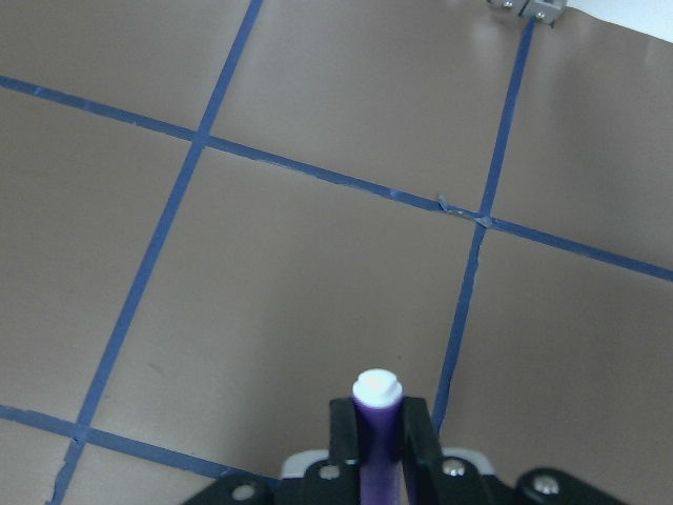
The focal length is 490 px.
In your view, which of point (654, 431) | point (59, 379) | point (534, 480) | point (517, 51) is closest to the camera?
point (534, 480)

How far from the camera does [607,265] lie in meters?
0.409

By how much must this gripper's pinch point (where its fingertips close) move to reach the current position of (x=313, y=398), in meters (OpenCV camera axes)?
(-0.031, 0.049, 0.201)

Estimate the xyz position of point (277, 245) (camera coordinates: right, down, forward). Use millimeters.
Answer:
(-50, -7, 388)

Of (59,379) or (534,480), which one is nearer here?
(534,480)

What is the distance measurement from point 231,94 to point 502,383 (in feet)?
1.065

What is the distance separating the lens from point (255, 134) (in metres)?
0.411

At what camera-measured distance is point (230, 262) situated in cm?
38.1

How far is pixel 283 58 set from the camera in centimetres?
43.2

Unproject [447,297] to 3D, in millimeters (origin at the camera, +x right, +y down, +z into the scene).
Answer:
(86, 34, 390)

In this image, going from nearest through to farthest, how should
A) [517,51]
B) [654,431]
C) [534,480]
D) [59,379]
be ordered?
[534,480] < [59,379] < [654,431] < [517,51]

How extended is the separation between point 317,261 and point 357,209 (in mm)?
55

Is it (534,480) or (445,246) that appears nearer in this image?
(534,480)

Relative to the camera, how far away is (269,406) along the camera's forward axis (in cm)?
35.7

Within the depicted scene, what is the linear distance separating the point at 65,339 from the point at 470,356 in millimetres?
304

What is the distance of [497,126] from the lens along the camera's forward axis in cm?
43.3

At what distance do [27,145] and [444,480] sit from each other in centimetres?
41.8

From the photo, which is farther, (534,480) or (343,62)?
(343,62)

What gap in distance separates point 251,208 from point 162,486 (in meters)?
0.212

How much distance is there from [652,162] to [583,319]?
0.165m

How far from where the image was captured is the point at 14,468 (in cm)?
33.2

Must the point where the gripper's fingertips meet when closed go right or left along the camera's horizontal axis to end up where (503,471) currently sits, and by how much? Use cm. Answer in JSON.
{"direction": "right", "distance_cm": 10.8}

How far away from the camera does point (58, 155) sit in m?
0.391

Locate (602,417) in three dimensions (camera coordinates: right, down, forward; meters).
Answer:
(0.203, 0.126, 0.376)

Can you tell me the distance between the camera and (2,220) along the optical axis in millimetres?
374

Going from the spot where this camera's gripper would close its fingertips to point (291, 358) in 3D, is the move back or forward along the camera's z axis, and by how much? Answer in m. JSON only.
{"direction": "forward", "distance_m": 0.207}

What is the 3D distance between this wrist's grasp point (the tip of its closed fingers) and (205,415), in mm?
228
